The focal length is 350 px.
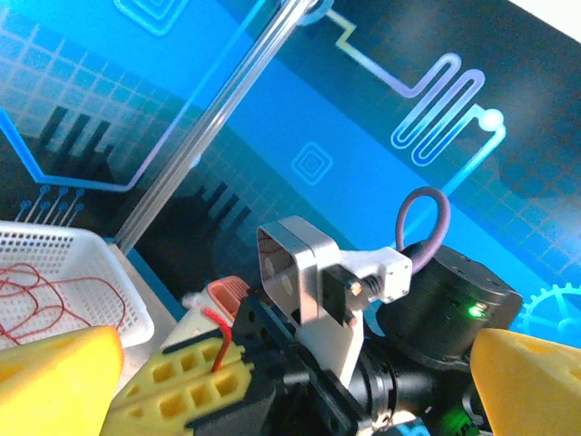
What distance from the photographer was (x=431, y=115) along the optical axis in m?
0.678

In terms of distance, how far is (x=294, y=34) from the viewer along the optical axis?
77.9cm

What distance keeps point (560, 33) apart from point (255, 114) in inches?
23.27

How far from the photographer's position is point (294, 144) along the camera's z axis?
782 mm

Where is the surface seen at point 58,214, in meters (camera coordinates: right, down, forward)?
(-0.483, -0.006, 0.730)

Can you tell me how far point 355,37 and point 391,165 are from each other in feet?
0.919

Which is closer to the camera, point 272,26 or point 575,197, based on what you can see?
point 575,197

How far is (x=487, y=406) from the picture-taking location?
87mm

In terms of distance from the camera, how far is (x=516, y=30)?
2.055 feet

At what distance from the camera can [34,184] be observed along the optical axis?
63.8 cm

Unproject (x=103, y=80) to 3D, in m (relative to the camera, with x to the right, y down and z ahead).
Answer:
(-0.317, -0.233, 0.595)

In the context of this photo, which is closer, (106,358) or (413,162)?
(106,358)

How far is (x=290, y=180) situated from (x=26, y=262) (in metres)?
0.521

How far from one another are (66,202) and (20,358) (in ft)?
2.520

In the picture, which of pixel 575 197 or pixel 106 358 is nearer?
pixel 106 358

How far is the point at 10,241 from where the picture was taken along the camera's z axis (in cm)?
57.3

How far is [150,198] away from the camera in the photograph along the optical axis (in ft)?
2.903
